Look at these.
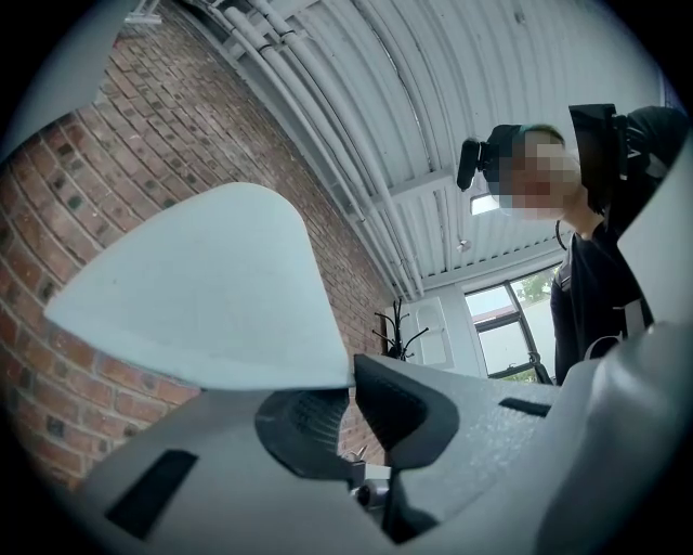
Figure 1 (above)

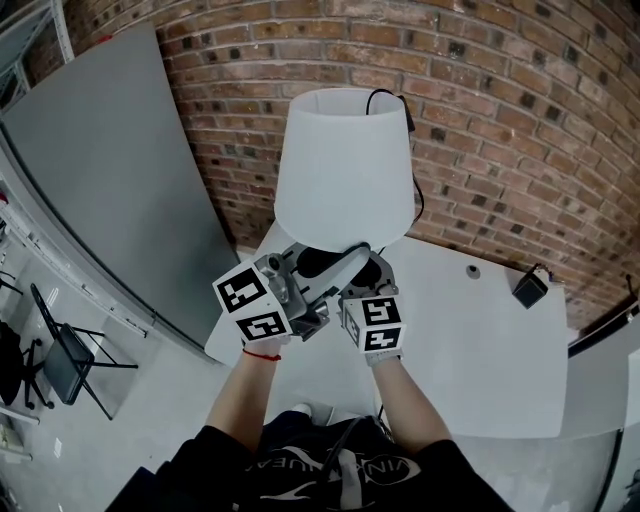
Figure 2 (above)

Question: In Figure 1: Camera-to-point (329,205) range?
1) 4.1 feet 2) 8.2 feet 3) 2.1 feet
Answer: 1) 4.1 feet

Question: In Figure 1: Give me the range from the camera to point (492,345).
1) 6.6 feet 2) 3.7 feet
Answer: 1) 6.6 feet

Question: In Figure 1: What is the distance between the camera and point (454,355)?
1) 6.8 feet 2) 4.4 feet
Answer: 1) 6.8 feet

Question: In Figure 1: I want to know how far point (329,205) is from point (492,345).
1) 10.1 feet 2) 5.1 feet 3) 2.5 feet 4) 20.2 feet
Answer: 1) 10.1 feet

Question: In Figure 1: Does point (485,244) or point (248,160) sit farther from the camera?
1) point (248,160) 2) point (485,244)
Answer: 2) point (485,244)

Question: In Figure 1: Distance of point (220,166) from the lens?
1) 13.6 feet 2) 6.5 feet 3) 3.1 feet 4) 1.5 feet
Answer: 4) 1.5 feet

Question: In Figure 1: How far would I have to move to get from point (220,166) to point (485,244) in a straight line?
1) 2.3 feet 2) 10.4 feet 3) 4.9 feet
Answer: 2) 10.4 feet

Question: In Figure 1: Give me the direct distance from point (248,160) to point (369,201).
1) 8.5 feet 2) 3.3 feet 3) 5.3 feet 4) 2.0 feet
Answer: 2) 3.3 feet

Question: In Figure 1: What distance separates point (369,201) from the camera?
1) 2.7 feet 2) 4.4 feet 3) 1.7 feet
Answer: 2) 4.4 feet

